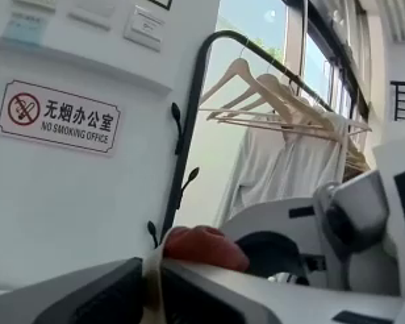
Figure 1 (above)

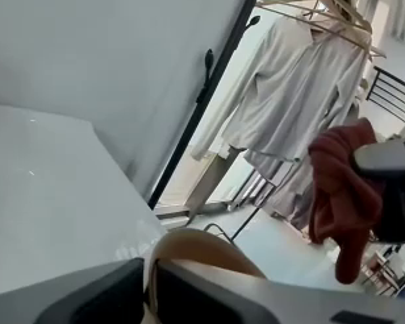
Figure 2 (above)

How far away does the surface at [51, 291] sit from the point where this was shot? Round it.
5 centimetres.

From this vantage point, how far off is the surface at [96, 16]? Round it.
24 centimetres.

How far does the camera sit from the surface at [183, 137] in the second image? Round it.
49 centimetres.

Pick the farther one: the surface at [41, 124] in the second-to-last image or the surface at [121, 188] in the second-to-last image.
The surface at [121, 188] in the second-to-last image.

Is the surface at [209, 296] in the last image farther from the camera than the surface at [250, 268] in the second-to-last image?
No.

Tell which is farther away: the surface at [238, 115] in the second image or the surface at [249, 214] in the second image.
The surface at [249, 214] in the second image.

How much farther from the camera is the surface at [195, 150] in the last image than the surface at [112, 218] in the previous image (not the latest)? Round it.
53 centimetres.

